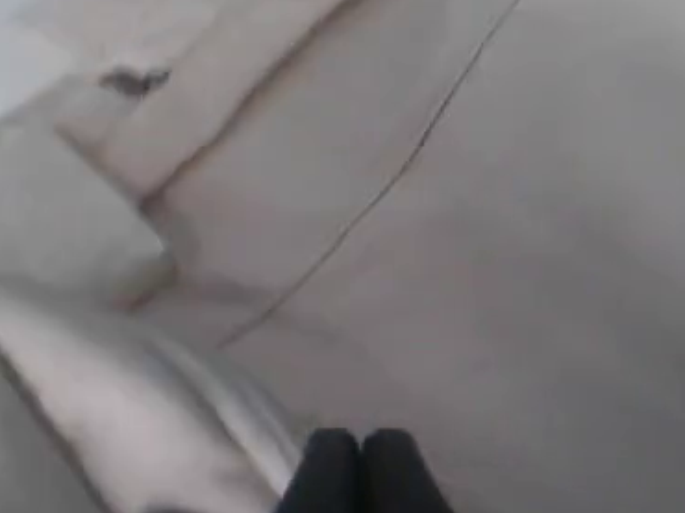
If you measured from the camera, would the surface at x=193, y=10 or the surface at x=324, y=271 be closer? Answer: The surface at x=324, y=271.
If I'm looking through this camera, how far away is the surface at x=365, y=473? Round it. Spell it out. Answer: Four inches.
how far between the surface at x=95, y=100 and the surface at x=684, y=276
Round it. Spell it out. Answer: Nine inches.
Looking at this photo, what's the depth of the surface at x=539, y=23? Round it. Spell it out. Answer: Twelve inches.
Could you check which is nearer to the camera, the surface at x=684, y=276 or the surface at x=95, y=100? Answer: The surface at x=684, y=276.
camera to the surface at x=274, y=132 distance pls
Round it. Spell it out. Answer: Twelve inches.
